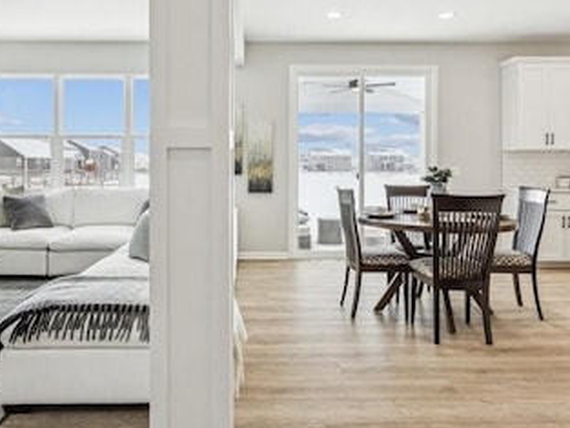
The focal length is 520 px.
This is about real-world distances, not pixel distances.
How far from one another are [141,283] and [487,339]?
2075 mm

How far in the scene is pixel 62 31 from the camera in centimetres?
552

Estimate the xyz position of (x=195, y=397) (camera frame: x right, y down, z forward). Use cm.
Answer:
(-25, 51, 151)

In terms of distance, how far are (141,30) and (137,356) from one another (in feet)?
13.4

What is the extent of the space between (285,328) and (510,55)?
4369 mm

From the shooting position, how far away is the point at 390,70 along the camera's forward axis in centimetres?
589

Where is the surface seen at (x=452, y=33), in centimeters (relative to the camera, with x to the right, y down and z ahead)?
(183, -198, 548)

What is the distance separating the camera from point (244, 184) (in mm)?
6010

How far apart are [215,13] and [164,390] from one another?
1052mm

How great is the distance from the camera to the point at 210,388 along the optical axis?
1.51 meters

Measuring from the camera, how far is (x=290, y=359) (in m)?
3.02

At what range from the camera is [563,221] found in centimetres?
564

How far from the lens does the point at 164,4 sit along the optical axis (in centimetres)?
138

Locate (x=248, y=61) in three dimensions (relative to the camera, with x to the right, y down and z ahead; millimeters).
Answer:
(-422, -1786, 5887)

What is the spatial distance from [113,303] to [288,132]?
153 inches

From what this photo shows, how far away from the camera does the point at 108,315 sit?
7.88ft

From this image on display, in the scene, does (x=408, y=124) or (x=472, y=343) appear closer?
(x=472, y=343)

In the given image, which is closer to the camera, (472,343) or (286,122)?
(472,343)

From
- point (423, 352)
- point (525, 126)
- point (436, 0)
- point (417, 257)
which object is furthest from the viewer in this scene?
point (525, 126)

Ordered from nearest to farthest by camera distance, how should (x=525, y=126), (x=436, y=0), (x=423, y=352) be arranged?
1. (x=423, y=352)
2. (x=436, y=0)
3. (x=525, y=126)

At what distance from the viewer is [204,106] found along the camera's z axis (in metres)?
1.41

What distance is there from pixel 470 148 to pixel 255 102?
2558 millimetres
